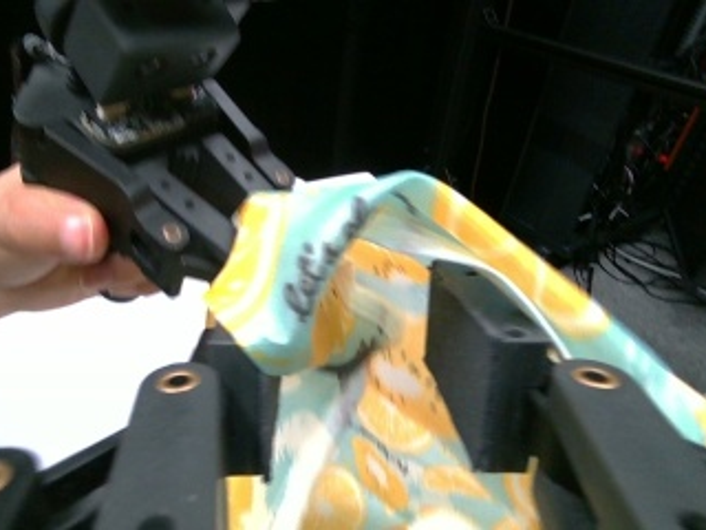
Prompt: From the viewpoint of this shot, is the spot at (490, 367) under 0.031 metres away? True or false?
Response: false

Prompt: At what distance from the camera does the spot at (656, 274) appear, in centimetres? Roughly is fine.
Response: 178 centimetres

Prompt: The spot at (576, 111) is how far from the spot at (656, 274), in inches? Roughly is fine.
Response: 28 inches

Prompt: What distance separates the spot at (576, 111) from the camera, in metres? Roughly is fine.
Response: 1.48 metres

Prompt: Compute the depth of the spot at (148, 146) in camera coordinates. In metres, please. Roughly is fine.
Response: 0.15 metres

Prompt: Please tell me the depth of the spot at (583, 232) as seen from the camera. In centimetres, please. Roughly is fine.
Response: 173 centimetres

